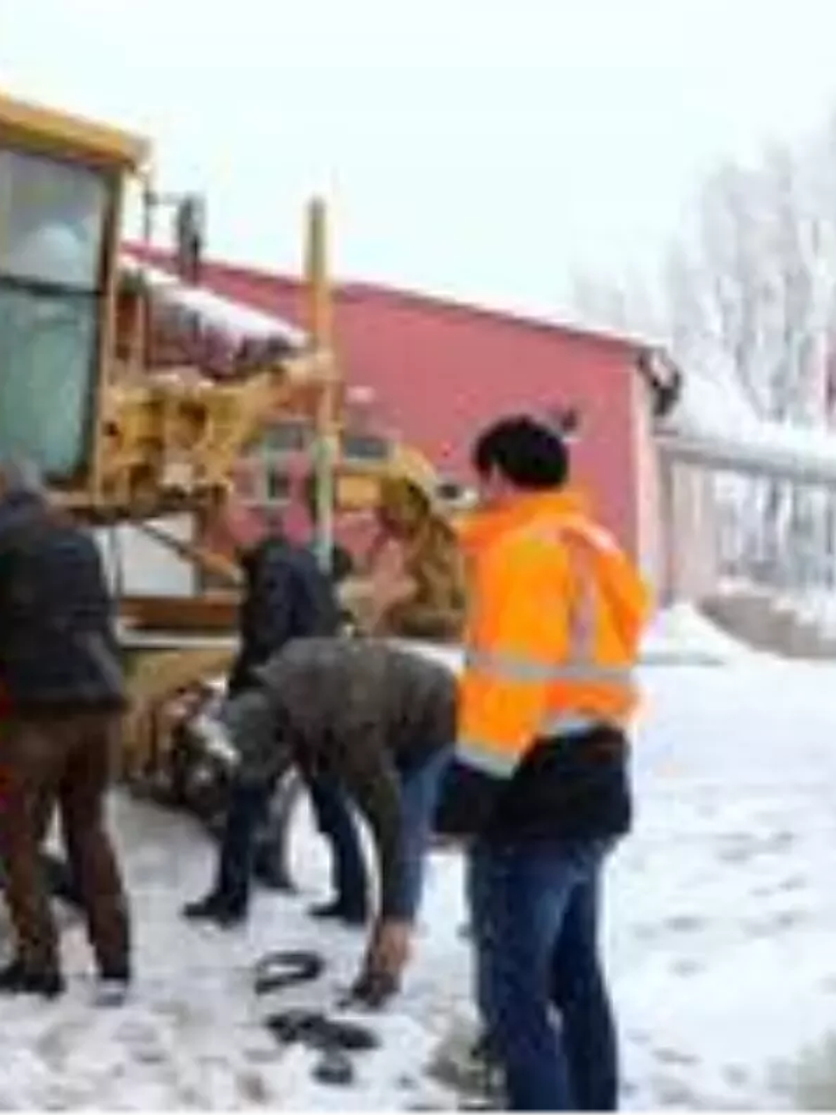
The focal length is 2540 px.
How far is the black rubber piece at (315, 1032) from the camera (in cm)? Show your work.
Edges: (266, 1020), (378, 1041)
Actual size ≈ 34.0 cm
Size in the image = sqrt((378 - 266)^2 + (1041 - 1020)^2) = 114 px
Depth = focal length * actual size / size in the image = 2540 * 34.0 / 114 = 757.5 cm
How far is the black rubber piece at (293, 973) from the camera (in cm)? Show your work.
Edges: (254, 981), (325, 961)
Actual size ≈ 24.2 cm
Size in the image = sqrt((325 - 254)^2 + (981 - 961)^2) = 74 px
Depth = focal length * actual size / size in the image = 2540 * 24.2 / 74 = 830.6 cm
